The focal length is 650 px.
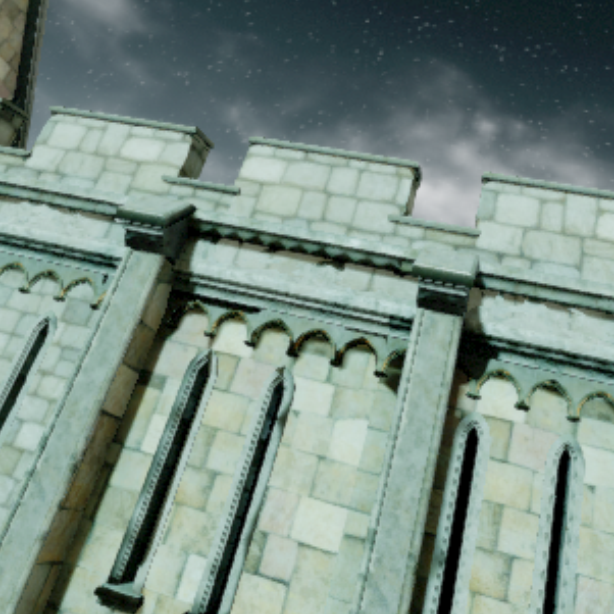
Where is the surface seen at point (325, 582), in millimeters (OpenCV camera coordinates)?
(239, 2641, 7251)

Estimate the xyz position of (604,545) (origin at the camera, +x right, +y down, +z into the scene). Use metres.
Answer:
(2.95, 2.26, 6.76)

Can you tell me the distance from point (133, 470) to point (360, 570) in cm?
286

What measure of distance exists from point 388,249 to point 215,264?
219cm

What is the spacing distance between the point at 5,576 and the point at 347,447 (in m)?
3.54

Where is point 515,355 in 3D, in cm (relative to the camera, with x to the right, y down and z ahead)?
(235, 50, 737)

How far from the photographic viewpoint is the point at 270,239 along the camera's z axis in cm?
820

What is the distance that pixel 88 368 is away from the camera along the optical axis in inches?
311

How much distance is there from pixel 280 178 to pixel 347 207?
3.36 ft

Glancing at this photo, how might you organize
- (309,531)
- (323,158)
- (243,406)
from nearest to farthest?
(309,531)
(243,406)
(323,158)

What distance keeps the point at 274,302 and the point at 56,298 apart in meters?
2.88

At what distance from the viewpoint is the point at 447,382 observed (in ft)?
22.8

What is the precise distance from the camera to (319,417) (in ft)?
25.4

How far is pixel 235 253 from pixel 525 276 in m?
3.53

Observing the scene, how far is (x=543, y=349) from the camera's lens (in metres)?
7.19

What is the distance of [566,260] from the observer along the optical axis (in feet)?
24.3

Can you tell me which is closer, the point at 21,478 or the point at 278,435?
the point at 278,435

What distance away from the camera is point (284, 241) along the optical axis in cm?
815

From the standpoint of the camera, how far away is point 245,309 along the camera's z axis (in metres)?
8.28

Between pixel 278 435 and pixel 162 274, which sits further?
pixel 162 274

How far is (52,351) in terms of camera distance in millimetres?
8697

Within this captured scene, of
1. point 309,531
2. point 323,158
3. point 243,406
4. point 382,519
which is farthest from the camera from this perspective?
point 323,158

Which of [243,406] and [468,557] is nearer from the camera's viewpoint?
[468,557]
